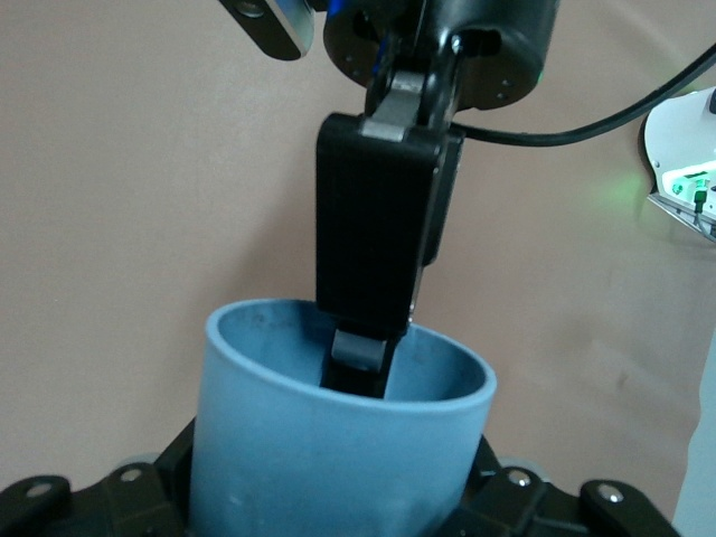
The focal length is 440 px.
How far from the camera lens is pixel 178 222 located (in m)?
0.44

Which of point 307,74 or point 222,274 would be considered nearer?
point 222,274

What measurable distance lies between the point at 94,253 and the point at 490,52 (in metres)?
0.41

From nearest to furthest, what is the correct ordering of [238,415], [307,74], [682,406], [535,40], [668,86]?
1. [238,415]
2. [535,40]
3. [668,86]
4. [307,74]
5. [682,406]

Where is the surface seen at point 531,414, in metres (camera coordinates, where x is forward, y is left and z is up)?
(0.559, -0.221, -0.183)

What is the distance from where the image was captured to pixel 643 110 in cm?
21.2

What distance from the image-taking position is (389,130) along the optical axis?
0.11 m

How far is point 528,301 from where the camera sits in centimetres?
57.1

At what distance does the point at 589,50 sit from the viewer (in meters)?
0.63

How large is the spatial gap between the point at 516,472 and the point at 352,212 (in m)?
0.08

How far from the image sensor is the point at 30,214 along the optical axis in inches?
15.80

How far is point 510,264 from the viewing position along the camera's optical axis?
0.57 meters

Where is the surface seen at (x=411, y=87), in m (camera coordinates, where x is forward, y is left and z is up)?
(0.119, -0.014, 0.051)

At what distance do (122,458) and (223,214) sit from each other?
0.26 metres

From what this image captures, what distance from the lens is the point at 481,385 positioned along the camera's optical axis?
121mm

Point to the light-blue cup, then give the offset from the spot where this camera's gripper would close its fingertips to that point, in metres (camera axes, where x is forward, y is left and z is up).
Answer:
(337,437), offset (-0.075, -0.005, 0.028)

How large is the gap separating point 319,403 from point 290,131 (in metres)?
0.45

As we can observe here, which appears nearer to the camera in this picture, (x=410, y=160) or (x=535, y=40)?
(x=410, y=160)
